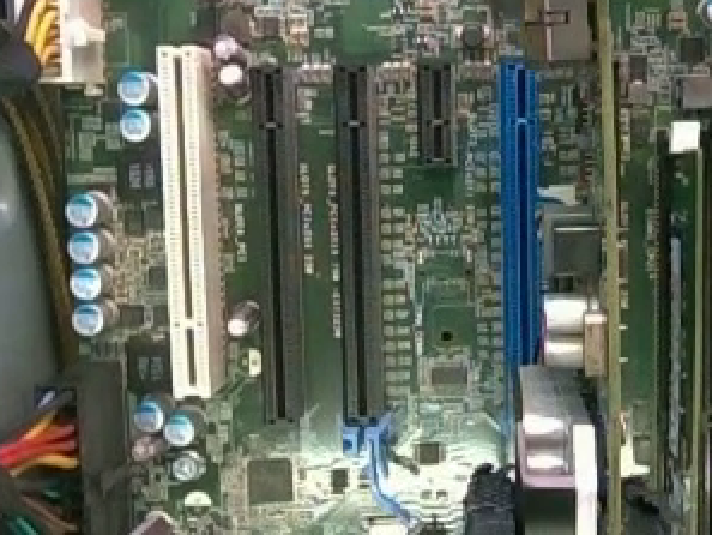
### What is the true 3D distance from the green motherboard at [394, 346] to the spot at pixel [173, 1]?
The distance is about 10.3 centimeters.

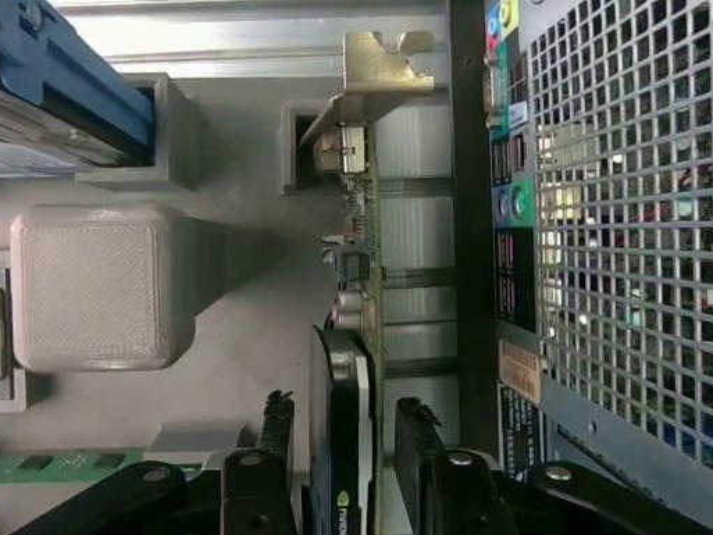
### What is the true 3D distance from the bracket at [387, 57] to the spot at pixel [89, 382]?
The distance is about 18.8 centimeters.

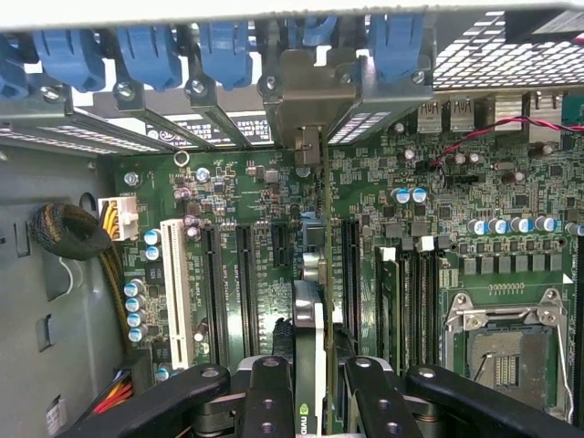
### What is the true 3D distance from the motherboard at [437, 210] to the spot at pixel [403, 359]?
The distance is about 9.3 centimeters.

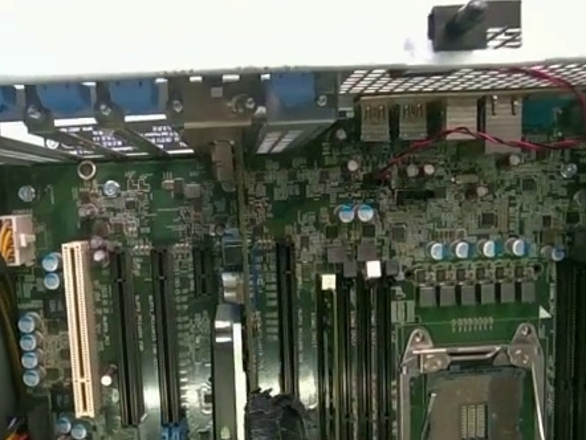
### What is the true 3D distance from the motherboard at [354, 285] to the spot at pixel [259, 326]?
The distance is about 5.2 centimeters.

